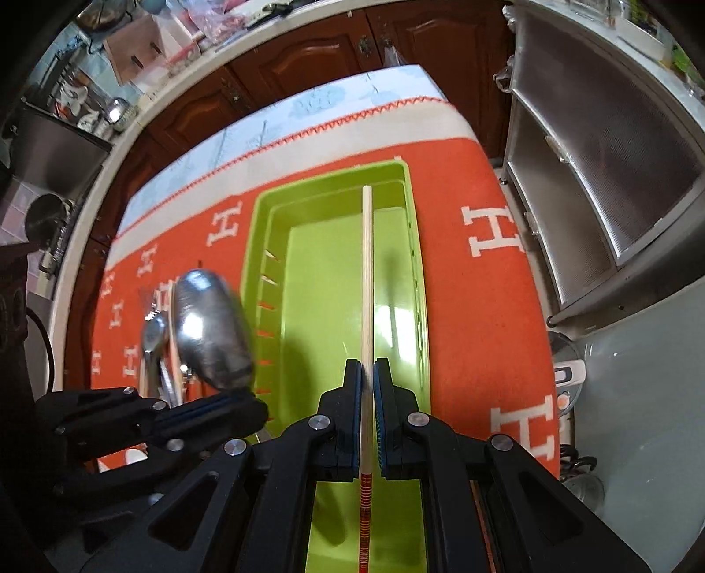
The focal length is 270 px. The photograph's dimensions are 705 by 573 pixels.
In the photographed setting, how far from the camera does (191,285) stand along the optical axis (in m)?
0.12

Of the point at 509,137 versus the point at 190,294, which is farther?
the point at 509,137

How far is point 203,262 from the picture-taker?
0.846ft

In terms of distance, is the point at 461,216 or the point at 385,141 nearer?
the point at 461,216

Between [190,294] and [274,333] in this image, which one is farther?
[274,333]

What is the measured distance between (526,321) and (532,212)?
733 millimetres

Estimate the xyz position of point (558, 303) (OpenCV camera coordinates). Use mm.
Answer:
(612, 4, 692)

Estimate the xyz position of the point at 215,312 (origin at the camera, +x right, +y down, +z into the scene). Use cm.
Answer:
(-7.6, 0.5, 12.4)

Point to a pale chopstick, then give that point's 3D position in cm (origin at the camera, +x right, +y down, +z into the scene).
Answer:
[367,264], at (0.2, -1.9, 13.4)

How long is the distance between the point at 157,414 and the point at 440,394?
163 mm

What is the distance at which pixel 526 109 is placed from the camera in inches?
18.56

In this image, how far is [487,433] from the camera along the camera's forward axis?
0.15 metres

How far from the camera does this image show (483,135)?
2.336 ft

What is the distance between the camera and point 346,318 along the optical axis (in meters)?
0.19

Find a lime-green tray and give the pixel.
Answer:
[269,207]

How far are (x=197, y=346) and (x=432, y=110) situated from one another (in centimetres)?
30.2

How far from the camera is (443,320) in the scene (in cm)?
17.6

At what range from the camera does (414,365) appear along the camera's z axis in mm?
176
